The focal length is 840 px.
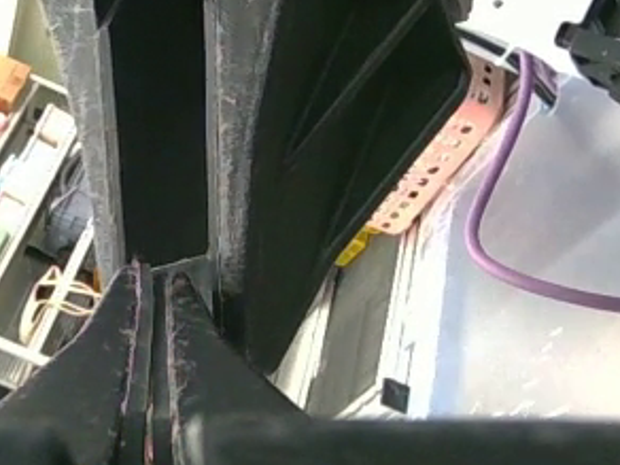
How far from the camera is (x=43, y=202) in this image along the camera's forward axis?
136.95 inches

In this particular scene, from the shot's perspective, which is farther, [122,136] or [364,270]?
[364,270]

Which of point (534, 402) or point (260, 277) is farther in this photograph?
point (534, 402)

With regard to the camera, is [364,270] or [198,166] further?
[364,270]

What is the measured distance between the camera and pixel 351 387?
0.96 meters

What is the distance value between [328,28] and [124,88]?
41 millimetres

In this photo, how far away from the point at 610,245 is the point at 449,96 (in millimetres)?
464

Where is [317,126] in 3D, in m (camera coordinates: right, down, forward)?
(0.001, -0.020, 0.158)

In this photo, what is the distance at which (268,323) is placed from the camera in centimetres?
15.2

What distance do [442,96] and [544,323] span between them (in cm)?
49.5

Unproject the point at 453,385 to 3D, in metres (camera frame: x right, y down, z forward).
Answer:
(0.117, 0.127, 0.735)

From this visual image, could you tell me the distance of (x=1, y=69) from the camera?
3.47 metres

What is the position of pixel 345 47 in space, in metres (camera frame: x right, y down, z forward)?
(0.007, -0.036, 0.165)

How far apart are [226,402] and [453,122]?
0.82 meters

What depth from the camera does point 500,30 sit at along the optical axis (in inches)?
32.07

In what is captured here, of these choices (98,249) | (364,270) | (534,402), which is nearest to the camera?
(98,249)

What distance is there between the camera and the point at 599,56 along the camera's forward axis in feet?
1.34

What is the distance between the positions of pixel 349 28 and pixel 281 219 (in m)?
0.04

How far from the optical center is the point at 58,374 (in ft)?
0.30

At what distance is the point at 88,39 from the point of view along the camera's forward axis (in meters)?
0.16

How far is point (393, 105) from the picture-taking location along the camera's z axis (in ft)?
0.59

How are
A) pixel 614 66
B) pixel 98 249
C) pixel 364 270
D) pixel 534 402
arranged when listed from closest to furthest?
pixel 98 249 → pixel 614 66 → pixel 534 402 → pixel 364 270

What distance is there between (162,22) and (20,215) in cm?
342.8
